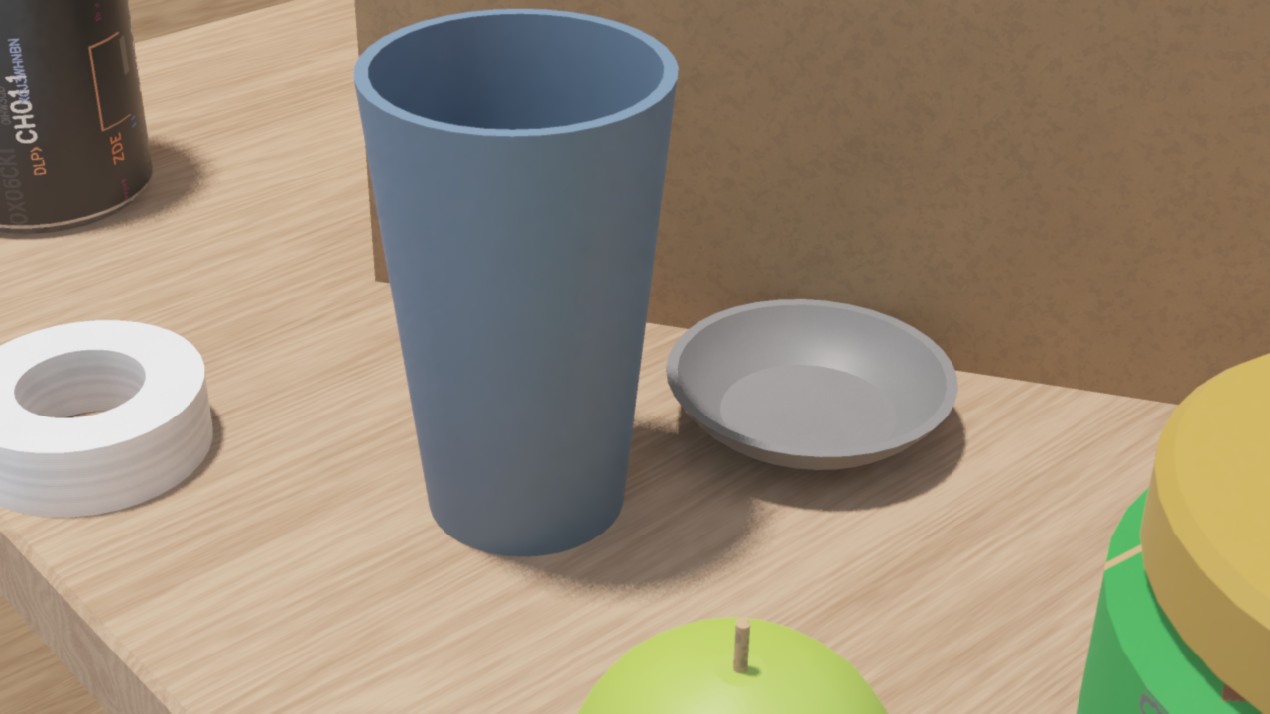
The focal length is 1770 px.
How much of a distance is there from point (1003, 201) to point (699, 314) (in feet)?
0.305

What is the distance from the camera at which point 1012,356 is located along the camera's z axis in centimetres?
48.2

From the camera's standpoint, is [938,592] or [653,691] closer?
[653,691]

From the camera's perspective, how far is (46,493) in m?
0.423

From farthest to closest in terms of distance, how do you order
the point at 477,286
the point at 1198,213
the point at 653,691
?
the point at 1198,213 → the point at 477,286 → the point at 653,691

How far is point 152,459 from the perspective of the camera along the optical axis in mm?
429

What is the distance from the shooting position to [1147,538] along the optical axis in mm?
224

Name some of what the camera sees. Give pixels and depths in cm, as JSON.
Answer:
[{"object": "cup", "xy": [520, 258], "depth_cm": 36.5}, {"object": "bowl", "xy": [812, 383], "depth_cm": 47.5}]

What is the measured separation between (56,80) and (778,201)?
21.9cm

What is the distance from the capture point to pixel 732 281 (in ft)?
1.618

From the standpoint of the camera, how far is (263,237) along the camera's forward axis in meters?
0.549

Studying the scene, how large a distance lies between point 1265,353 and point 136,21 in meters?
0.581

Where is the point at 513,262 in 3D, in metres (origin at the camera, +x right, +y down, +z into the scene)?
(-0.025, -0.020, 0.365)

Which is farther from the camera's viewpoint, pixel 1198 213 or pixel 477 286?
pixel 1198 213

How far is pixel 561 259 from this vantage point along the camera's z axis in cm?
36.7

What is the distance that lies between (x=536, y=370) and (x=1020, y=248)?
0.151m

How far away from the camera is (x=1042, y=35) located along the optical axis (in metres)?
0.434

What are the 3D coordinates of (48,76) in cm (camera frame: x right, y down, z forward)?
(-17.3, -8.3, 52.1)
